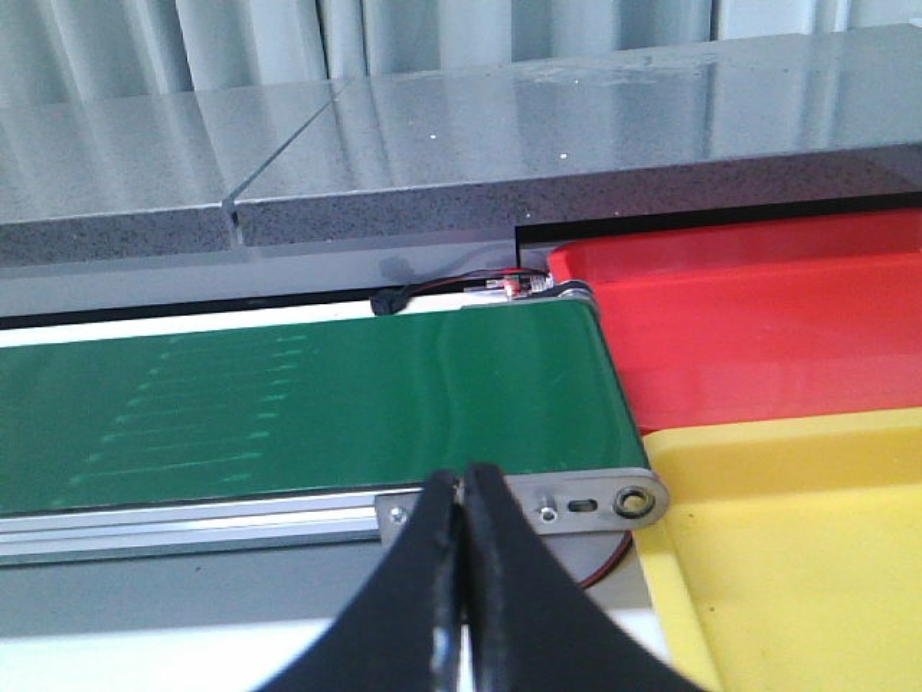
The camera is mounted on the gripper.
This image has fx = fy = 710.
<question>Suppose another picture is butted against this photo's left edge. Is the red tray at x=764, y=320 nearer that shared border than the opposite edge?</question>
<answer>no</answer>
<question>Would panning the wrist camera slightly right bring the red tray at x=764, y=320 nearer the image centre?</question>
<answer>yes</answer>
